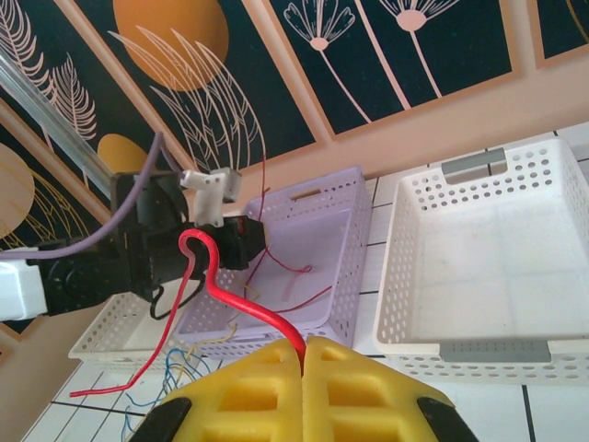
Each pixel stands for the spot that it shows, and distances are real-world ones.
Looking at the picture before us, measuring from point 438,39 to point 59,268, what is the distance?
1.942 feet

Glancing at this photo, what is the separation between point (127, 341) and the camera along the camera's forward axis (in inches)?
28.65

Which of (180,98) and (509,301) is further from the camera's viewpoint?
(180,98)

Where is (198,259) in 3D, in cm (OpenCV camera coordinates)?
(-11.0, 3.9, 41.8)

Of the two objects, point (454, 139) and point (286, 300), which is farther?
point (454, 139)

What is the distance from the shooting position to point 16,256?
0.319 meters

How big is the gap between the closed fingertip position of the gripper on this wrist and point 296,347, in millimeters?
11

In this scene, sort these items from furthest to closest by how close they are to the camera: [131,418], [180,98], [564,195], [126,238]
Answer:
[180,98], [131,418], [564,195], [126,238]

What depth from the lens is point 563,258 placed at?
0.406 meters

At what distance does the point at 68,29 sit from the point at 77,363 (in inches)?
27.98

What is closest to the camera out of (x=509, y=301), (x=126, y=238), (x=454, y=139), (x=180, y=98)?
(x=126, y=238)

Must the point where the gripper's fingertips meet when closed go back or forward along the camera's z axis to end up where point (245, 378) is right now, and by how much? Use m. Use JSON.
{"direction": "back", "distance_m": 0.022}

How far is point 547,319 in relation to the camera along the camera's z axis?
0.365 m

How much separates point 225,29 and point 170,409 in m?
0.695

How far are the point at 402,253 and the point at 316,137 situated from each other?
348 millimetres

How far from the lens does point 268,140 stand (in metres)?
0.765

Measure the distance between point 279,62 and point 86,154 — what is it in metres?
0.587

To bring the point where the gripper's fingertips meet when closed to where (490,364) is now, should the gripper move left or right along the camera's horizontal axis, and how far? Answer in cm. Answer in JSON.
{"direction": "right", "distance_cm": 16.9}

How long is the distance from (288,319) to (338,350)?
1.585 feet

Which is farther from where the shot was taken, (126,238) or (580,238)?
(580,238)

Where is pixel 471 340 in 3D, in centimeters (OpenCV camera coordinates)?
(19.0, 12.4, 38.7)

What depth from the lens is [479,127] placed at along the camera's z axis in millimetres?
626

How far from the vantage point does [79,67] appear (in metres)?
0.775

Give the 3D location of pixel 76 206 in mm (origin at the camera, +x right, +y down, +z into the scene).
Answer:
(-545, -46, 904)

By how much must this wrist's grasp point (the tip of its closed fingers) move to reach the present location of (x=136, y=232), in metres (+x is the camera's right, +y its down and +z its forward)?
(-0.161, -0.027, 0.272)

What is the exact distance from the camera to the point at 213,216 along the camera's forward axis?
0.447 m

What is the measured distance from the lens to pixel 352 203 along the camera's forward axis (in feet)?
1.855
